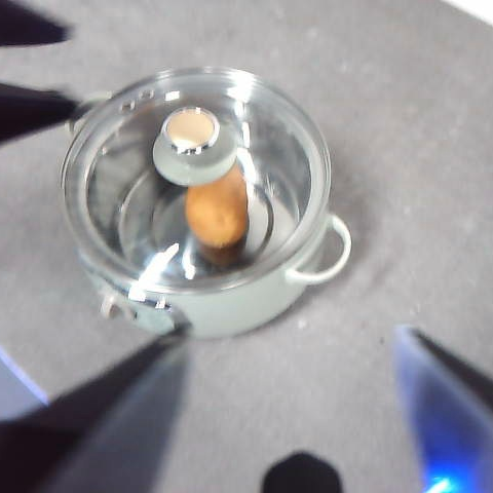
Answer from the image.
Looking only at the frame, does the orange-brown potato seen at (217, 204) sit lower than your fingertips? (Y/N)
N.

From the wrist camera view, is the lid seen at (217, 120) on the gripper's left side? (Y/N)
Y.

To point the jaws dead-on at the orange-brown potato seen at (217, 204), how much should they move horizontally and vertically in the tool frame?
2.9 in left, 2.0 in down.

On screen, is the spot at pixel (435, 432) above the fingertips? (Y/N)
N.

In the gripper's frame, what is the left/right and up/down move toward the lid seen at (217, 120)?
2.4 in left, 1.2 in up.

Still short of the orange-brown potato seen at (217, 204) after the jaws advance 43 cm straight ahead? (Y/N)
N.

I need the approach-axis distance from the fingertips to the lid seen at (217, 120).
10.6 in.

